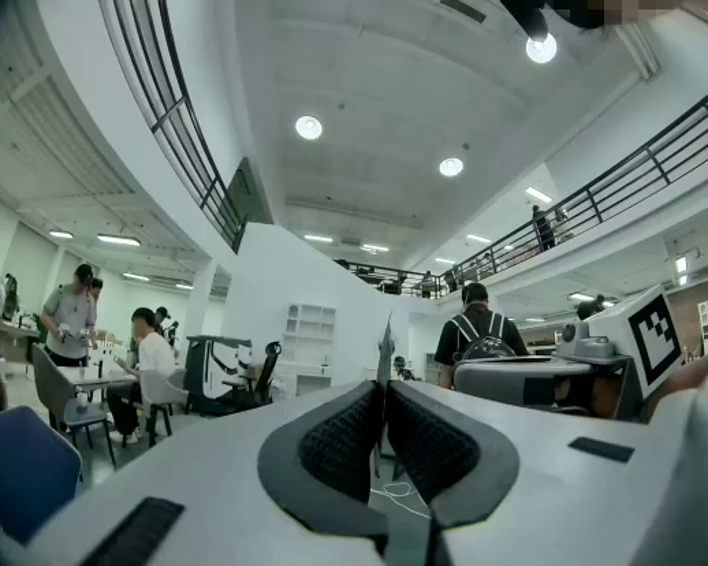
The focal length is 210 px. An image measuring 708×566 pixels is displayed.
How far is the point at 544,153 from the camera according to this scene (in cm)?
301.0

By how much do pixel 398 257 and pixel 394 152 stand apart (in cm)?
598.4

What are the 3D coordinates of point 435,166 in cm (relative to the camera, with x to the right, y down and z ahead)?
(224.9, -335.8, 513.3)

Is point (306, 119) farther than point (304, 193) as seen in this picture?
No

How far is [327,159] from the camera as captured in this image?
555.8 centimetres

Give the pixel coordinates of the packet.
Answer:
(384, 346)

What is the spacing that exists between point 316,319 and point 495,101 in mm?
6162

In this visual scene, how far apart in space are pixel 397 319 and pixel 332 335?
1.72 metres

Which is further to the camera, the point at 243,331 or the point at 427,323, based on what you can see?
the point at 427,323

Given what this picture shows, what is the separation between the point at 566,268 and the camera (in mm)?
2549

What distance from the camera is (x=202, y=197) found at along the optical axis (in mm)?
3022

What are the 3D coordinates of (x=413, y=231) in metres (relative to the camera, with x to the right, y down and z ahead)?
(2.489, -2.187, 8.360)

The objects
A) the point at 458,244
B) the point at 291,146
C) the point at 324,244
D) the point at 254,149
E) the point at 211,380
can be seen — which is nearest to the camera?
the point at 211,380

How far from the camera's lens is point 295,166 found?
5.91 meters

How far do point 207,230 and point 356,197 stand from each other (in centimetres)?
508.4

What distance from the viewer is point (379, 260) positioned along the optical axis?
33.658 ft

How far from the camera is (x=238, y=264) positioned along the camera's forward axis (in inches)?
176.53

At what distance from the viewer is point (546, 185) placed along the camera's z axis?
4472mm
